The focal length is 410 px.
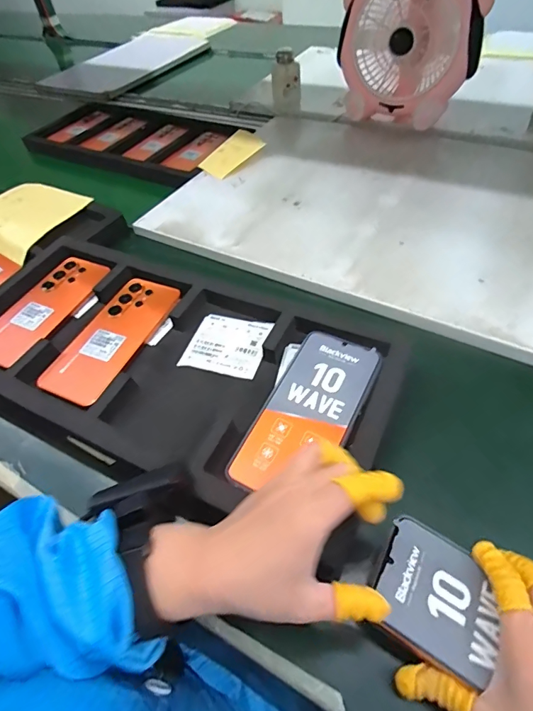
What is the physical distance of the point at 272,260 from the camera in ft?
1.827

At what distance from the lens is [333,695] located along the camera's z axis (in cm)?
29.8

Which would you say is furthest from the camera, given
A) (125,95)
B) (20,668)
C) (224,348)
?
(125,95)

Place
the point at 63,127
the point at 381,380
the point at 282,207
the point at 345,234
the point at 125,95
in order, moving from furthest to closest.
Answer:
1. the point at 125,95
2. the point at 63,127
3. the point at 282,207
4. the point at 345,234
5. the point at 381,380

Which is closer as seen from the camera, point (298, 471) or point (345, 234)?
point (298, 471)

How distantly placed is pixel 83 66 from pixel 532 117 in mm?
1290

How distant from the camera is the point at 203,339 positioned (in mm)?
451

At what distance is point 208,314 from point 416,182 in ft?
1.369

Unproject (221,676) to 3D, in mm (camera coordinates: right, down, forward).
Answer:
(-43, 304, 408)

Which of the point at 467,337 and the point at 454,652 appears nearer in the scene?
the point at 454,652

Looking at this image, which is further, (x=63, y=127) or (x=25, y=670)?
(x=63, y=127)

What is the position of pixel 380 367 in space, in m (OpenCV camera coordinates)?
(0.107, 0.011, 0.385)

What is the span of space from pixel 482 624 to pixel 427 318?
0.287 m

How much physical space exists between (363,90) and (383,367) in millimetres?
659

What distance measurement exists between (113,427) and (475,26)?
0.828m

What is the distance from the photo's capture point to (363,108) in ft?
2.587

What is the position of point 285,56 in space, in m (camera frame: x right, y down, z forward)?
(0.040, -0.637, 0.831)

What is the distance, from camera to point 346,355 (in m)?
0.399

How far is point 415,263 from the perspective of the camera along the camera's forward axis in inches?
20.29

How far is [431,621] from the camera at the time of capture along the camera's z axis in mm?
281

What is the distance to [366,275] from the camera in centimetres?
51.8

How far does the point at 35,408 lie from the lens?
398 millimetres

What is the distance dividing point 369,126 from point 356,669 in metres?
0.871
